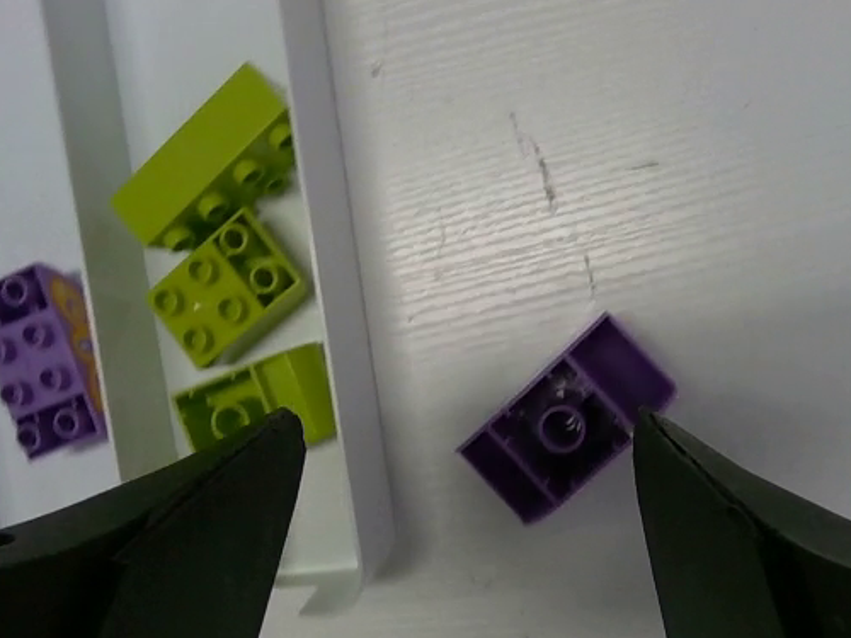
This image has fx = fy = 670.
- To push the purple lego seen at (x=569, y=424) off the farther of the photo's left and right edges, which side of it do I poke, left or right?
- right
- Dragging the purple lego seen at (x=569, y=424) to the left in the image: away from the centre or toward the centre?
- toward the centre
